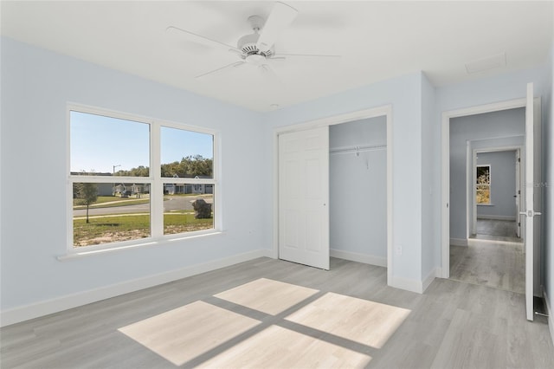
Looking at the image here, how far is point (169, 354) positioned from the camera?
83.1 inches

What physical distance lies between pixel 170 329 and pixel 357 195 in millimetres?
3378

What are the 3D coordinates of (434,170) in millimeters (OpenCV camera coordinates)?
(2158, -195, 3807)

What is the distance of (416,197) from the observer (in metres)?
3.34

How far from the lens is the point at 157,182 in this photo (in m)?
3.74

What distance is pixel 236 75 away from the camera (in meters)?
3.46

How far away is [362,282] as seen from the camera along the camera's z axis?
3646mm

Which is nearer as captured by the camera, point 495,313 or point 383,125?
point 495,313

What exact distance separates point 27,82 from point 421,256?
4.56m

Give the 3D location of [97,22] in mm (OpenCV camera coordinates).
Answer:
(-1507, -1361, 2338)

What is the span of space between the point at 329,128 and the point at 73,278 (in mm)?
4044

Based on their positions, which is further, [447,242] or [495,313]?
[447,242]

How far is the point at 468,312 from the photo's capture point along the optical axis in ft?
9.05

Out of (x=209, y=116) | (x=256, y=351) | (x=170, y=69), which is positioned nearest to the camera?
(x=256, y=351)

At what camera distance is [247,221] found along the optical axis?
4828mm

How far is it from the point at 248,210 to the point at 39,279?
286 cm

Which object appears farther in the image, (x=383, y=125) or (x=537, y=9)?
(x=383, y=125)

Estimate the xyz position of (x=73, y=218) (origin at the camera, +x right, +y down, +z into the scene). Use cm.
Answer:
(-220, 37, 301)

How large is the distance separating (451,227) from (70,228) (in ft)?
22.3

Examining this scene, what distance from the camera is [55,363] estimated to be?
2.02m

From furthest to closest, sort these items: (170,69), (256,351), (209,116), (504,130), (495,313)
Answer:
1. (504,130)
2. (209,116)
3. (170,69)
4. (495,313)
5. (256,351)

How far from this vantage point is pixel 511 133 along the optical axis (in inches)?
210

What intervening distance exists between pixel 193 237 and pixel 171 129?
1572mm
